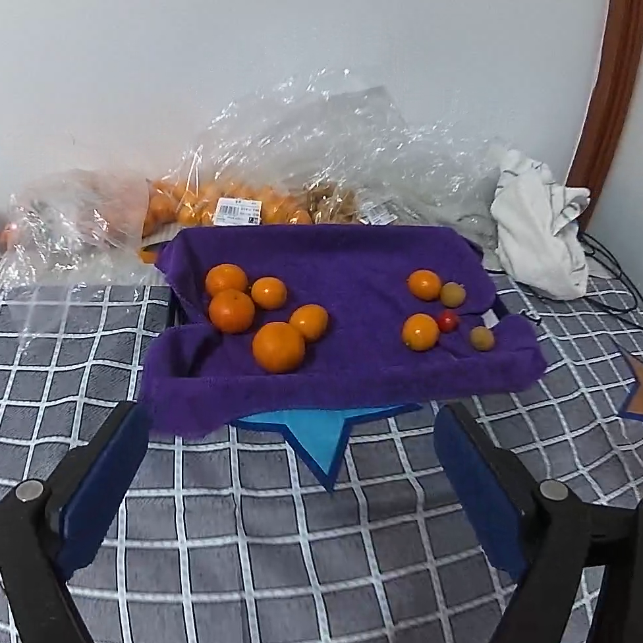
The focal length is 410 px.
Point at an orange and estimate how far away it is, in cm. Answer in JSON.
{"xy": [277, 344], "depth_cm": 32.2}
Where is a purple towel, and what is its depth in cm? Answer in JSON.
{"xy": [204, 379], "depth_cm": 29.0}
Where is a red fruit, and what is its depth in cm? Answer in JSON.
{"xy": [446, 319], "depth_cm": 37.9}
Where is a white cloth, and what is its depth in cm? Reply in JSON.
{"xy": [533, 209], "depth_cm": 44.6}
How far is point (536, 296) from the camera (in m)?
0.446
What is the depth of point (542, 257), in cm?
42.2
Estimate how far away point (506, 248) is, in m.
0.466
